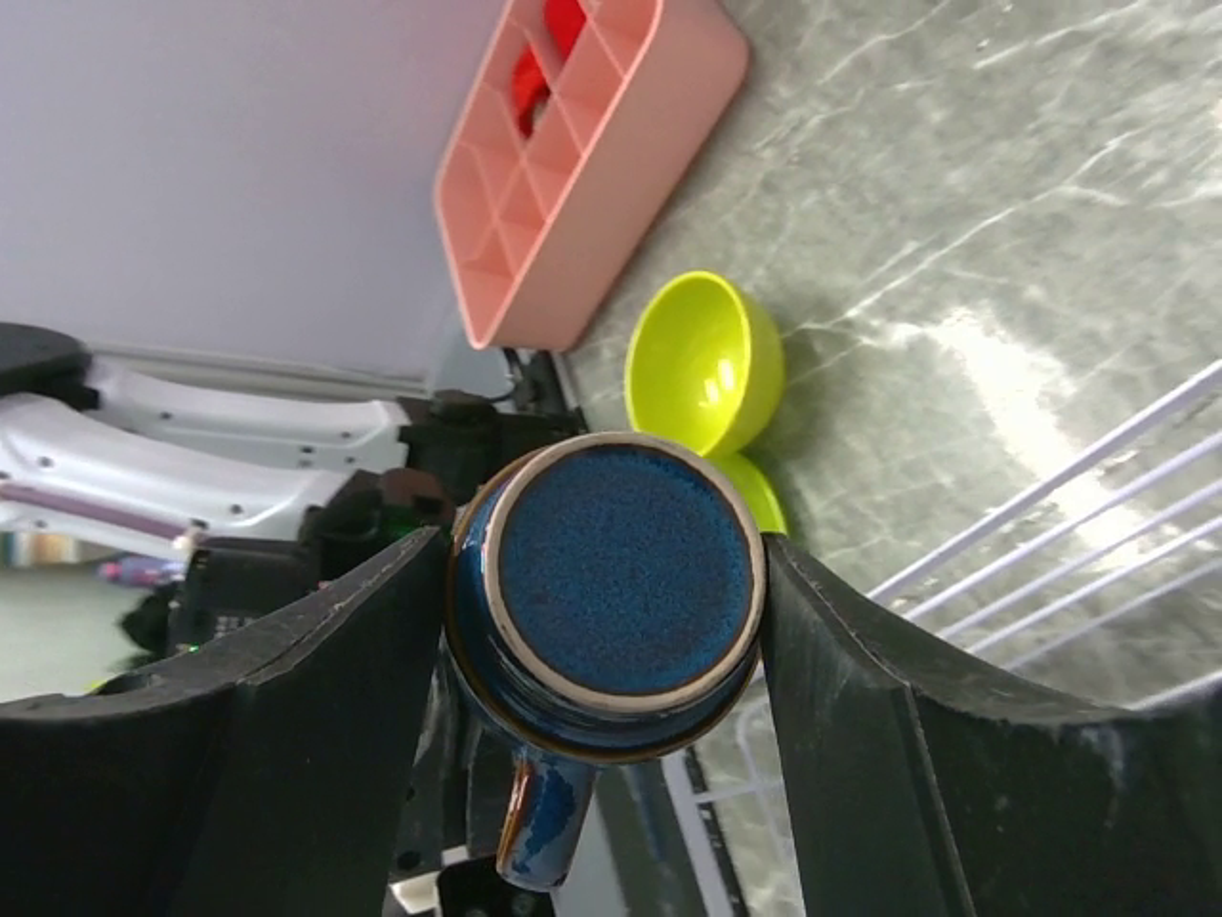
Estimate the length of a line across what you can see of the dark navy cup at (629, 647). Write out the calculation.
Actual size ≈ 5.2 cm
Edge pixels: (464, 686), (758, 618)
Size in pixels = √((758 - 464)² + (686 - 618)²) = 302 px
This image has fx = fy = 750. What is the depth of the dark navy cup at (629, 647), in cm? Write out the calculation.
Distance from the camera = focal length · actual size / size in pixels = 750 · 5.2 / 302 = 12.9 cm
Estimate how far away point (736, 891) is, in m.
0.45
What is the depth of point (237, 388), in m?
0.82
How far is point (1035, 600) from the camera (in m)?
0.32
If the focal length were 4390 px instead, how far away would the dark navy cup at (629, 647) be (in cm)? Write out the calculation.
Distance from the camera = focal length · actual size / size in pixels = 4390 · 5.2 / 302 = 75.6 cm
